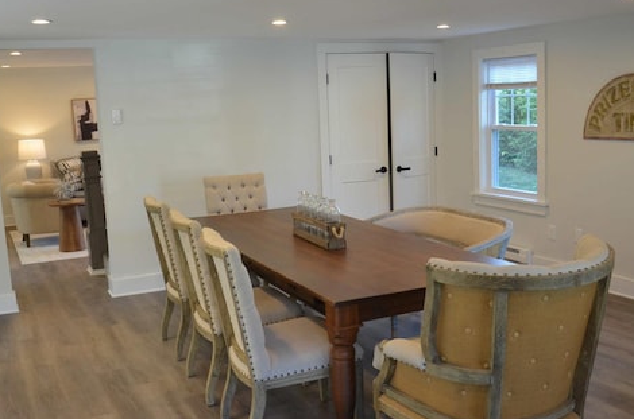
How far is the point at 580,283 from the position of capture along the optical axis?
231cm

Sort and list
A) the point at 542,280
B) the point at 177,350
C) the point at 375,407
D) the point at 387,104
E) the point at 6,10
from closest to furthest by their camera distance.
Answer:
1. the point at 542,280
2. the point at 375,407
3. the point at 6,10
4. the point at 177,350
5. the point at 387,104

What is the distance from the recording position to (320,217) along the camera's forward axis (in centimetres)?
400

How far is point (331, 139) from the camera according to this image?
6.50 meters

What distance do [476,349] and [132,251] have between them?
410 cm

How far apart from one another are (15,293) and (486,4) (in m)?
4.49

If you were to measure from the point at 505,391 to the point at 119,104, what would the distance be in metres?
4.24

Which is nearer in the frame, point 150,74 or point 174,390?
point 174,390

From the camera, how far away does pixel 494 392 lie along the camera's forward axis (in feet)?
7.83

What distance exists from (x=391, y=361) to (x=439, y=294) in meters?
0.47

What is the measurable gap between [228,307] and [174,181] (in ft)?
9.98

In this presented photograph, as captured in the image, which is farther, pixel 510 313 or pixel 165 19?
pixel 165 19

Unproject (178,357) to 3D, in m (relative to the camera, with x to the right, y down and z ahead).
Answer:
(-0.85, 0.91, 4.30)

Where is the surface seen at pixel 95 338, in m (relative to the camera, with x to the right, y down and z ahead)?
(-1.52, 0.88, 4.79)

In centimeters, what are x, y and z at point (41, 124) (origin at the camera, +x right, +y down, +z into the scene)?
(-379, -117, 961)

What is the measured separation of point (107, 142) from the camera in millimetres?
5678

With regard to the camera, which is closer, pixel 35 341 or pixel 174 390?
pixel 174 390

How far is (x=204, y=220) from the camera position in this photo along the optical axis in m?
4.94

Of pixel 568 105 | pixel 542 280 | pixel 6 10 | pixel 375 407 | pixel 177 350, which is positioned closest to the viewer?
pixel 542 280

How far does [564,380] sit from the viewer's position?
8.33 ft

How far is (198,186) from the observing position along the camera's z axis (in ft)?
19.8

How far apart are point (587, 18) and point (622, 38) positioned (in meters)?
0.31

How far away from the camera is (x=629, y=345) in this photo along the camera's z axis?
13.8 feet
